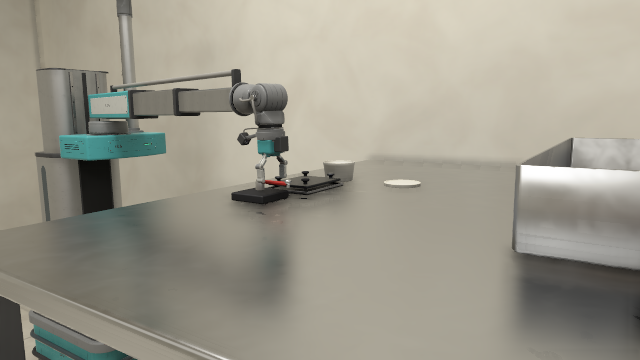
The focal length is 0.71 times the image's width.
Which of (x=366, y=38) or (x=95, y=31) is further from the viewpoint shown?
(x=95, y=31)

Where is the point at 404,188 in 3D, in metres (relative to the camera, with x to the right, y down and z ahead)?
(0.231, 0.023, 1.246)

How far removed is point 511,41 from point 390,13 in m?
0.502

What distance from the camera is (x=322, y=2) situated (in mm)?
2055

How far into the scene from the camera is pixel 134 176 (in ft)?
9.834

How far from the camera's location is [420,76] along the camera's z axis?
1.847 metres

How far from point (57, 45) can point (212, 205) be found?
2998mm

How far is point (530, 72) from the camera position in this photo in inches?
63.92

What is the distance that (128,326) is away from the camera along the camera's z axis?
1.499 feet

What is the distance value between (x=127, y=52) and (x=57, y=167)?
55.2cm

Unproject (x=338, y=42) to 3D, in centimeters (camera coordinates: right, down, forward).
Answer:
(8.3, -61.3, 203.5)

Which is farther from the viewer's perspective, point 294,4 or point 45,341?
point 294,4

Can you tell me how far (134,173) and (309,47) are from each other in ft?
5.136

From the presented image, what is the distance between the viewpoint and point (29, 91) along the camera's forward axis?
3.430 metres

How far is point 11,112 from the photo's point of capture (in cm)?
334.0

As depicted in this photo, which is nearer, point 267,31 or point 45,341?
point 45,341

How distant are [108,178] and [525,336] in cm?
189.7

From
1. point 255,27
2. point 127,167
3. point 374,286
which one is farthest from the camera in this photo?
point 127,167

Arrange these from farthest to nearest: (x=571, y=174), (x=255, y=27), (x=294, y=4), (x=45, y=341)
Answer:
1. (x=255, y=27)
2. (x=294, y=4)
3. (x=45, y=341)
4. (x=571, y=174)

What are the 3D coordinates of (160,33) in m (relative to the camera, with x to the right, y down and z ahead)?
(-0.937, -0.861, 2.681)

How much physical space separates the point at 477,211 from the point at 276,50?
1.556 meters

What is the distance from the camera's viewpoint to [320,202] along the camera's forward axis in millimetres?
1062

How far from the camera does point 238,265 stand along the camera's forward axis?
62.5 centimetres
